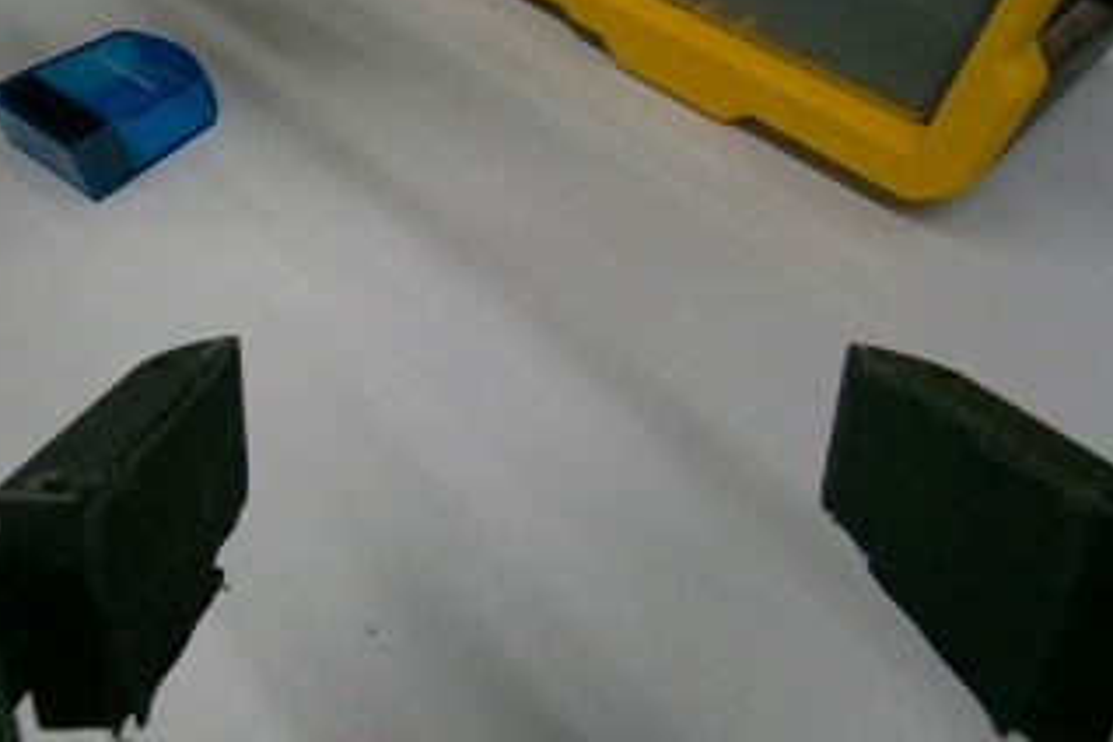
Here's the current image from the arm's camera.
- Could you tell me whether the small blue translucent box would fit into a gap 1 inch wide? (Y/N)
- N
